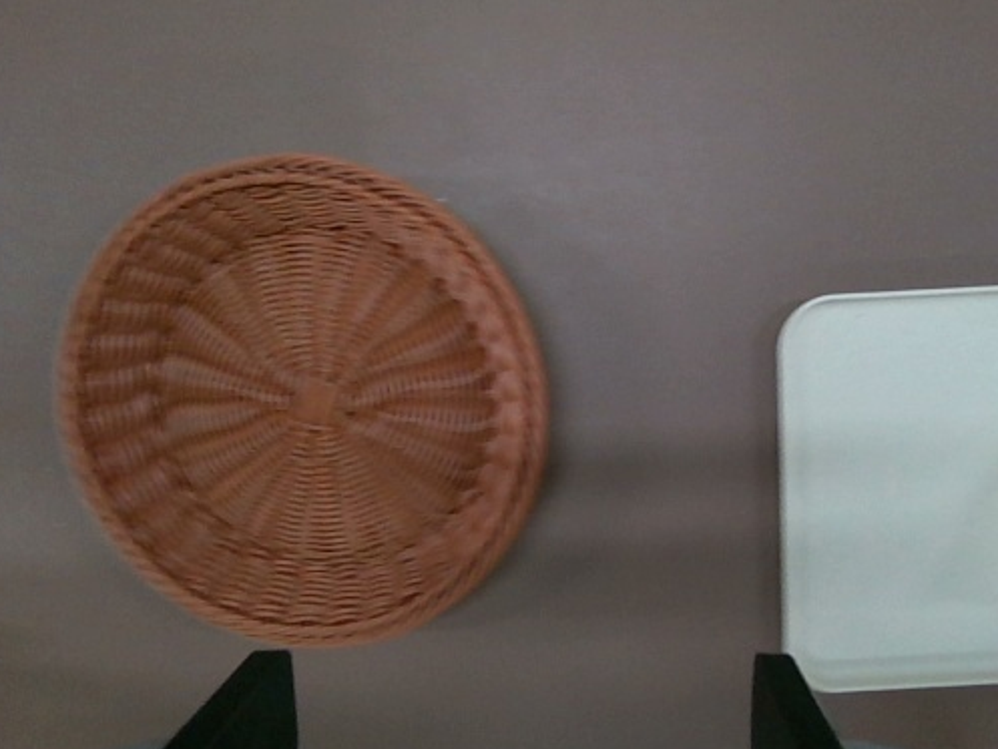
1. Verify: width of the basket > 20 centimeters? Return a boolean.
true
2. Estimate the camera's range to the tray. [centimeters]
50.0
